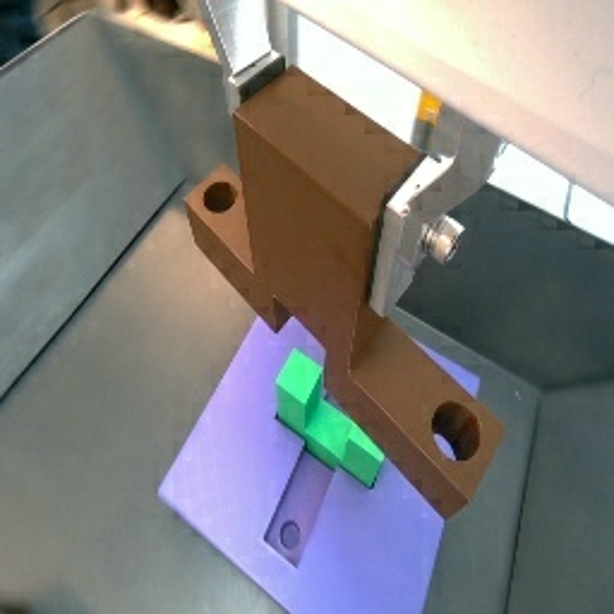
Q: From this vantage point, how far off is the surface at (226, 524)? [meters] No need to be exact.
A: 0.32 meters.
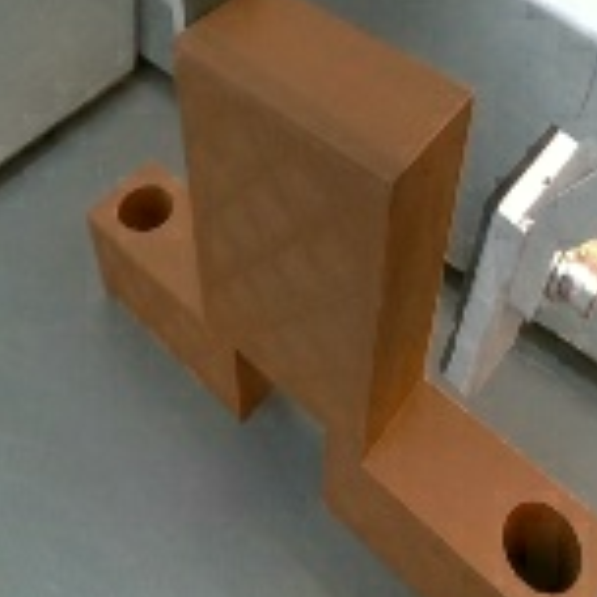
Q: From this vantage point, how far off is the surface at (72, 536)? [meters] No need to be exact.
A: 0.18 meters.
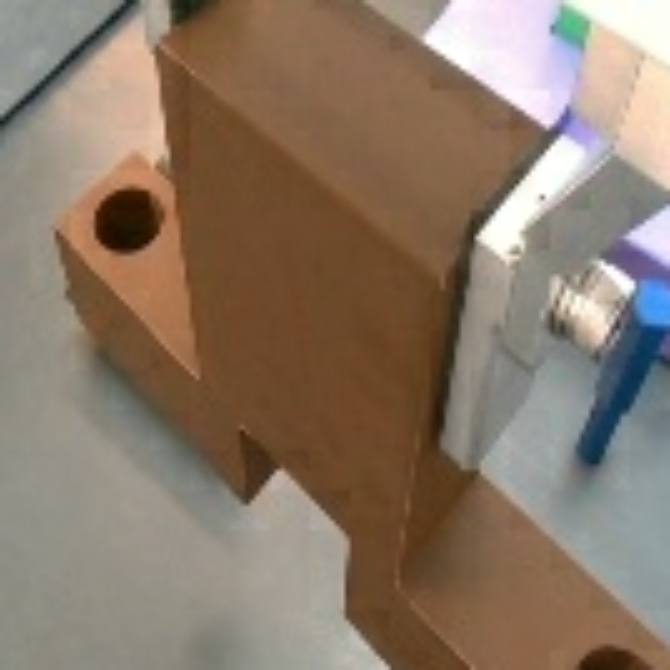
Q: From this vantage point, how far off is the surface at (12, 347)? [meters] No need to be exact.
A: 0.47 meters.
